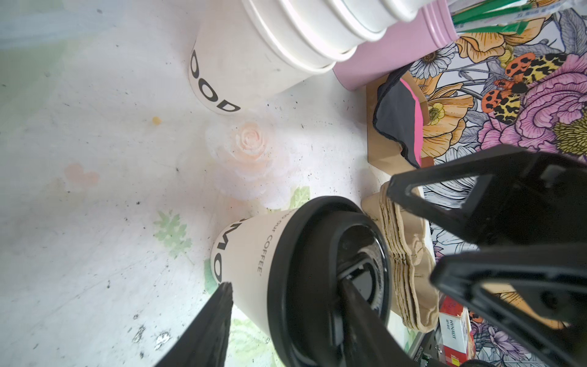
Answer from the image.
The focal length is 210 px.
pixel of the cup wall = (251, 254)
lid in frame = YES
